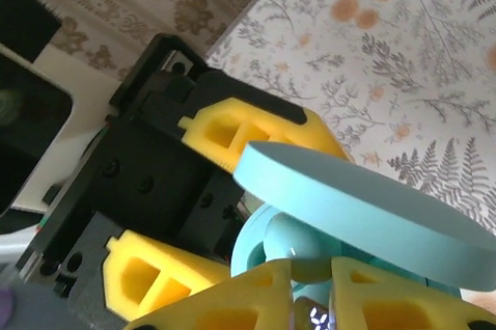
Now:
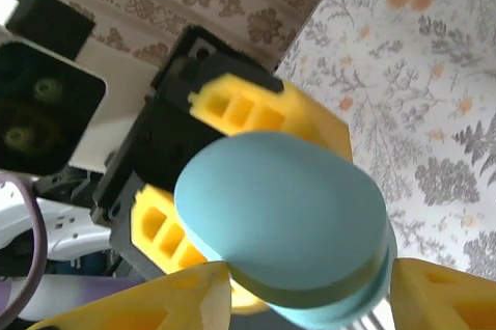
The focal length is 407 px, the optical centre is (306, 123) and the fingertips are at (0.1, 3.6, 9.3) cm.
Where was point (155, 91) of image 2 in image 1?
[118, 111]
